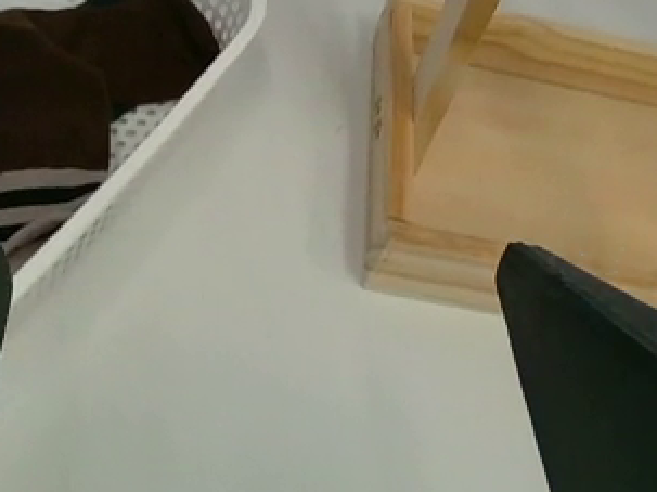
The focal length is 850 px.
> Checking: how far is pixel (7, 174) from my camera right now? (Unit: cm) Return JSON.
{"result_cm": 45.5}
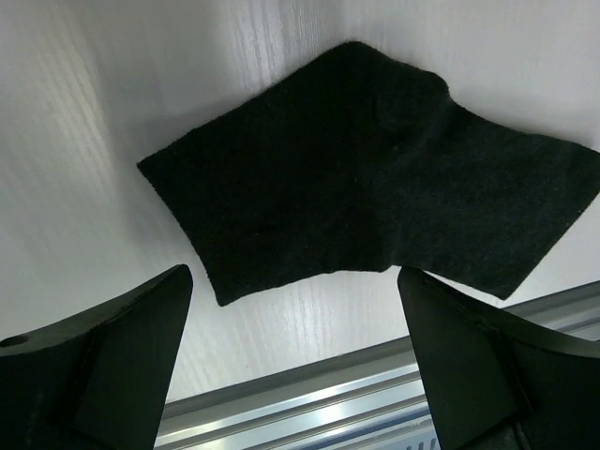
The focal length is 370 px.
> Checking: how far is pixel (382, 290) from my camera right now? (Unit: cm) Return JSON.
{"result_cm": 20.1}
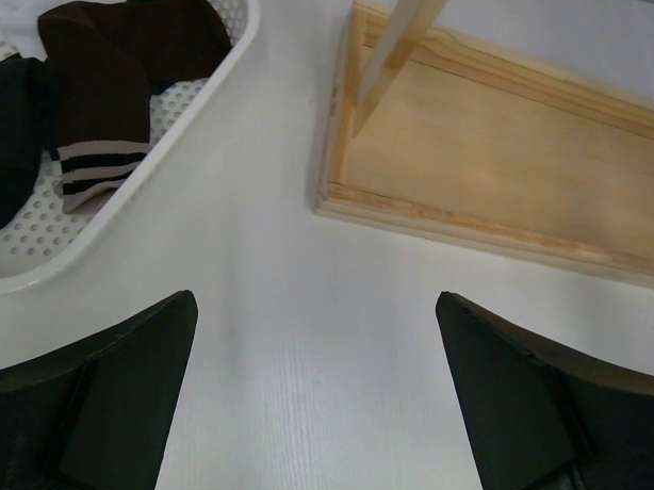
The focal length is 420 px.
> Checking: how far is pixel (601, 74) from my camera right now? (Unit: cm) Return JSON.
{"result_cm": 60.3}
